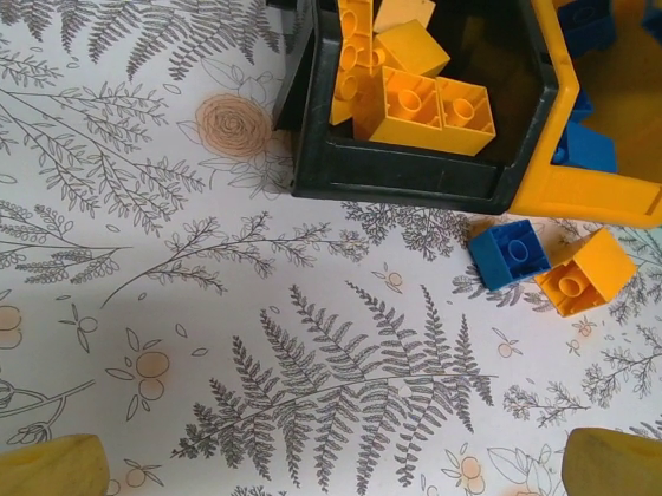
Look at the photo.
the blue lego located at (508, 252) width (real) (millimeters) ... 38
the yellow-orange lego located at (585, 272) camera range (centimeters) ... 24.8
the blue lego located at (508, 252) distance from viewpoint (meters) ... 0.249
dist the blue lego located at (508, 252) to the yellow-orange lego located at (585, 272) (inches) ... 1.7
